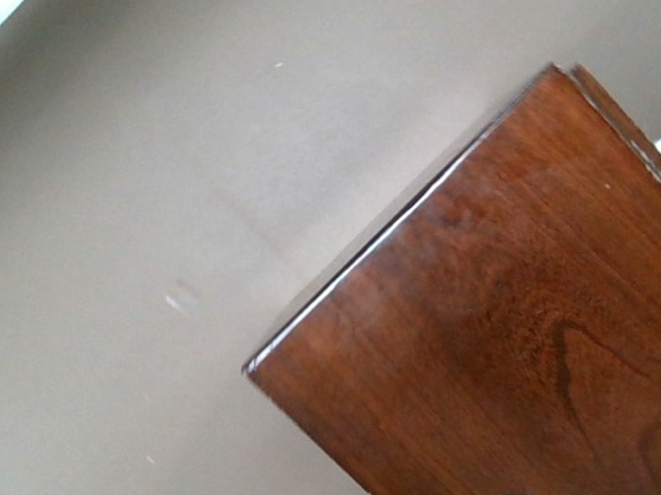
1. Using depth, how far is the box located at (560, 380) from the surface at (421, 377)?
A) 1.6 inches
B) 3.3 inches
B
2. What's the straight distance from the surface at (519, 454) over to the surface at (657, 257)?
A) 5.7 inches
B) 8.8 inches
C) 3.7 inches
A
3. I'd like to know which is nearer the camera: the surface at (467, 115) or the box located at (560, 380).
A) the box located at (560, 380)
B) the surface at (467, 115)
A
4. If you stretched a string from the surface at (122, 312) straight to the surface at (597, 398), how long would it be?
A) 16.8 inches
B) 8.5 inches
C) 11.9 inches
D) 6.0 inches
A
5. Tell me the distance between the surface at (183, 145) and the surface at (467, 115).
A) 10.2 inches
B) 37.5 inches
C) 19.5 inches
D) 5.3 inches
A
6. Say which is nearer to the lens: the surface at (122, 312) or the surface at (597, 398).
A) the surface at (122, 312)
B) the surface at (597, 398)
B
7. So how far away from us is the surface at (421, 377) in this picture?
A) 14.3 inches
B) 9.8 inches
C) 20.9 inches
A
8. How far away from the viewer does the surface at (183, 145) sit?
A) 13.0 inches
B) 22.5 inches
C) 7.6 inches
B
